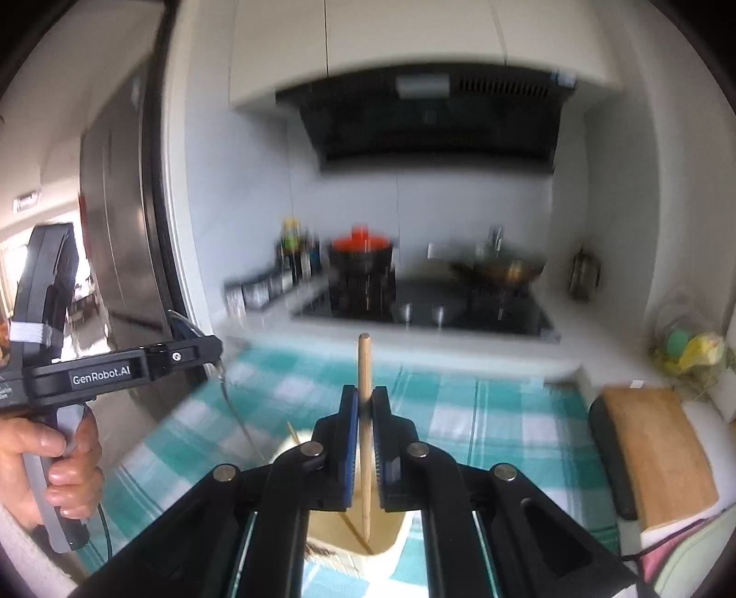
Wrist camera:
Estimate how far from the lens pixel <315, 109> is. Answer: 770 millimetres
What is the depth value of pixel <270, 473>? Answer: 67 millimetres
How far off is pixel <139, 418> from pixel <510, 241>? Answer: 2382 millimetres
